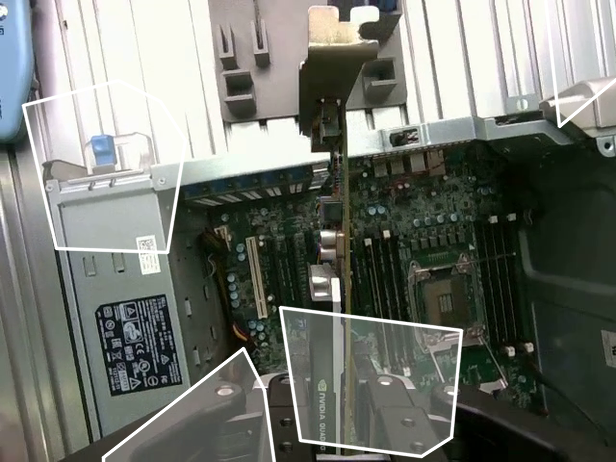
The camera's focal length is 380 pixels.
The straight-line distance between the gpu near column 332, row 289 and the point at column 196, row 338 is 20.1 centimetres.
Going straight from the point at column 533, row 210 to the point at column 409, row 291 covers 15.2 centimetres.
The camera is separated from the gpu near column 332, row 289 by 13.2 centimetres.
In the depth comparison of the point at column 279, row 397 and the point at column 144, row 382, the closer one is the point at column 279, row 397.
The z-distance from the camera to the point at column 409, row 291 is 41.3 centimetres.
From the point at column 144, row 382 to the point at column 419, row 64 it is 41.9 centimetres.
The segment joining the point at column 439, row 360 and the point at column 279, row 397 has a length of 36.7 centimetres.
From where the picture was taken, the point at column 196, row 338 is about 29.7 centimetres away.
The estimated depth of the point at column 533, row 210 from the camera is 38.8 centimetres.
